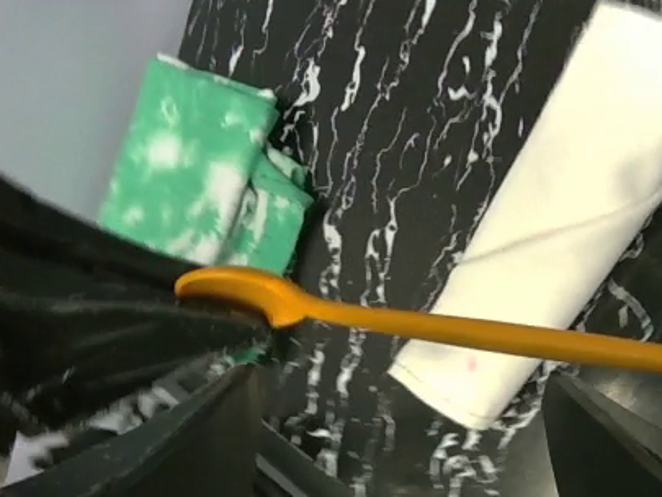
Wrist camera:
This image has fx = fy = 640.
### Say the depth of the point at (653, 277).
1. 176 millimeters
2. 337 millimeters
2.

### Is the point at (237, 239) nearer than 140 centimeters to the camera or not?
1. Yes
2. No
1.

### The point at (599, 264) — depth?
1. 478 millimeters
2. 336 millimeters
2.

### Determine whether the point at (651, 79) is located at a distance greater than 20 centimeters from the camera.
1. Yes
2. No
1.

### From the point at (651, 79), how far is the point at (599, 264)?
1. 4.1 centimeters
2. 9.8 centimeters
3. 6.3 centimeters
2.

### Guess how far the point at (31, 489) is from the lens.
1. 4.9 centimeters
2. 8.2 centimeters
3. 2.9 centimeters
2.

